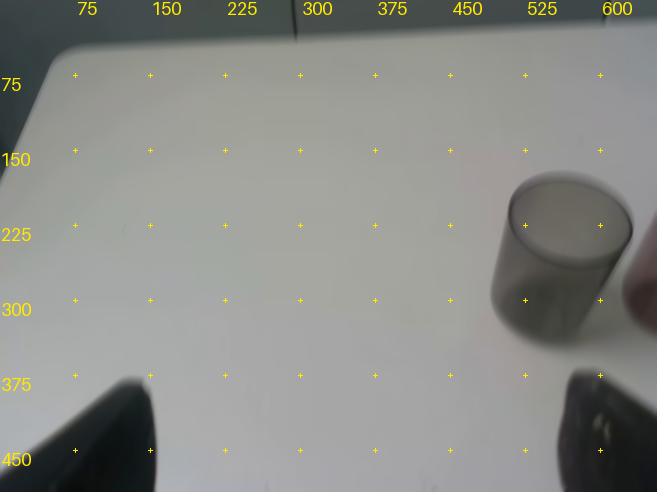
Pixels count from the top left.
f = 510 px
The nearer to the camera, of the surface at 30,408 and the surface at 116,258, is the surface at 30,408.
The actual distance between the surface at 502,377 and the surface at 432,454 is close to 78 millimeters.
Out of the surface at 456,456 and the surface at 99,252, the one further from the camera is the surface at 99,252.
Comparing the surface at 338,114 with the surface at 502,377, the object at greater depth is the surface at 338,114.
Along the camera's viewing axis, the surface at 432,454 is 345 millimeters out.
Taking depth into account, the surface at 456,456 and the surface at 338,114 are 371 millimeters apart.
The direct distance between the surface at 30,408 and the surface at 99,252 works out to 141 millimeters.
